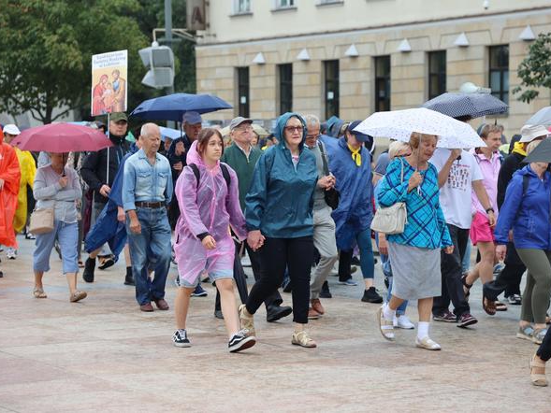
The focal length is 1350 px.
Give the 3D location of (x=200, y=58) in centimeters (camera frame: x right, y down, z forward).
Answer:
(-270, -536, 4874)

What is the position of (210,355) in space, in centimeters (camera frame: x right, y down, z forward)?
(-49, 112, 1011)

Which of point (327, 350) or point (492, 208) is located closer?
point (327, 350)

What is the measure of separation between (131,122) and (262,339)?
137 ft

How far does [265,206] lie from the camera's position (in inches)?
416

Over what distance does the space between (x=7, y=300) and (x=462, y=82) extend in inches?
1031

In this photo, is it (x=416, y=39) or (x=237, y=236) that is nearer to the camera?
(x=237, y=236)

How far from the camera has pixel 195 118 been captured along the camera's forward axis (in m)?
14.7

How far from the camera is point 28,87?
4166 centimetres

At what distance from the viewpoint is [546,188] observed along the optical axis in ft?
36.9

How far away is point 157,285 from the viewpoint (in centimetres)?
1300

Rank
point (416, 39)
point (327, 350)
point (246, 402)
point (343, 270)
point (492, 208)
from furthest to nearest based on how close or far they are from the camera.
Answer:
point (416, 39) → point (343, 270) → point (492, 208) → point (327, 350) → point (246, 402)

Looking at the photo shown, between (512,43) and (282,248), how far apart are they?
90.0ft

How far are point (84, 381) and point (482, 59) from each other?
30.1 metres

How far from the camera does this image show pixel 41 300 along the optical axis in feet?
45.1

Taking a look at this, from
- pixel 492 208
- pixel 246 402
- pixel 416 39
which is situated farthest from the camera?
pixel 416 39

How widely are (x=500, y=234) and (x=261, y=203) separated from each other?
6.85ft

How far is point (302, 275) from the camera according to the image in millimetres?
10600

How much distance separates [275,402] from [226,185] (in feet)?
9.11

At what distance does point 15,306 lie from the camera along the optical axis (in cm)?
1318

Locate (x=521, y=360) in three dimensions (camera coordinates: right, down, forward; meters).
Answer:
(1.84, 1.15, 10.05)

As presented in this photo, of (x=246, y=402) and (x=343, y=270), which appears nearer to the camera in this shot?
(x=246, y=402)

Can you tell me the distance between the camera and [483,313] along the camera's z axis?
1293cm
